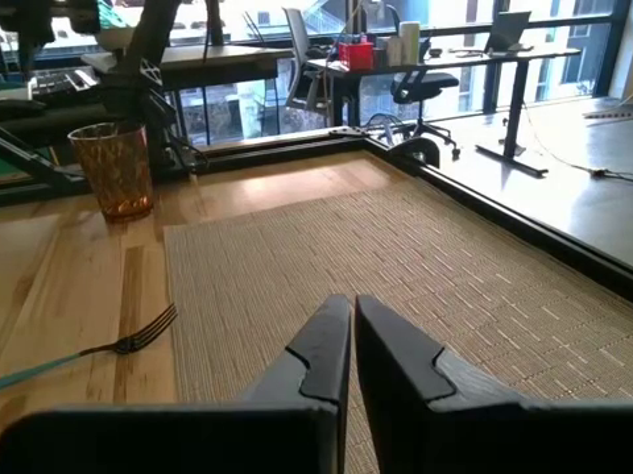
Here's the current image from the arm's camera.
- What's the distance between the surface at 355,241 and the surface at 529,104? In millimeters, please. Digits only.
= 4310
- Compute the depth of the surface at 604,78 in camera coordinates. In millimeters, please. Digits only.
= 4172
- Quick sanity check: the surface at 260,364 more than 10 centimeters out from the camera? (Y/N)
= Y
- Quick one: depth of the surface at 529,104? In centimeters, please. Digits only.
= 408.8
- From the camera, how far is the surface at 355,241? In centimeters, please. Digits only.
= 47.5
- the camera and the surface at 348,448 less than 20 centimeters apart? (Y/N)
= N
